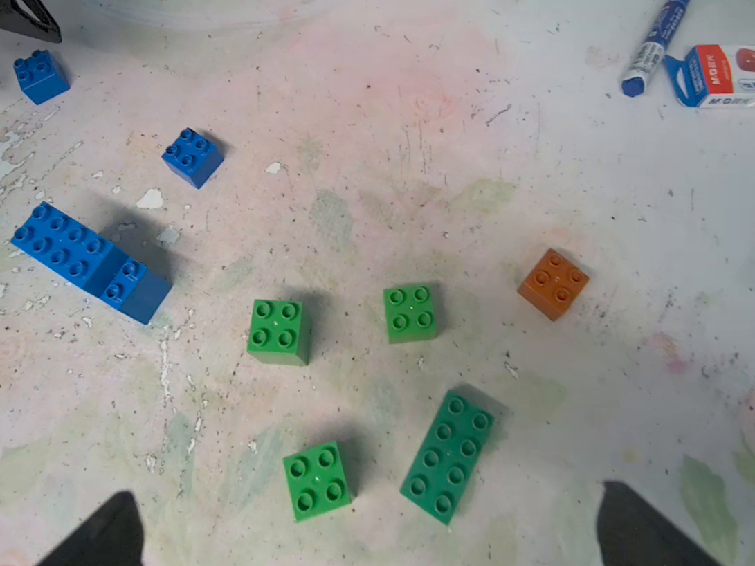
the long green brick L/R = right
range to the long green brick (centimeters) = 27
